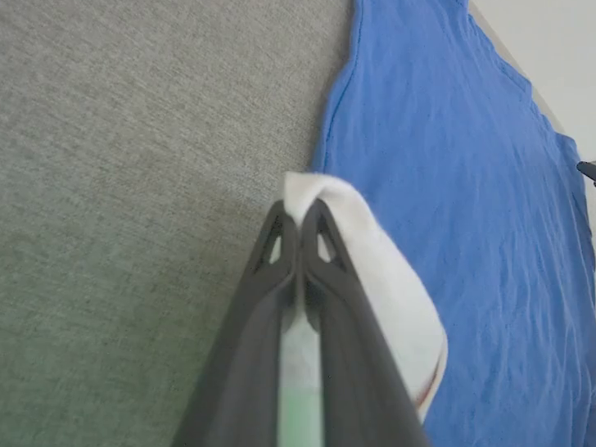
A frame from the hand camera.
> In this picture, how far from the camera is the spot at pixel (377,291)? (in centimetres) A rough figure will do.
Approximately 11 cm.
> In this picture, how far from the camera is the spot at pixel (540,360)? (in centimetres) A rough figure will do.
Approximately 27 cm.
> In this picture, how far from the camera is the spot at pixel (59,281)? (in centimetres) A rough figure will do.
Approximately 10 cm.
> In this picture, how far from the camera is the spot at pixel (167,311)? (in centimetres) A rough figure will do.
Approximately 12 cm.
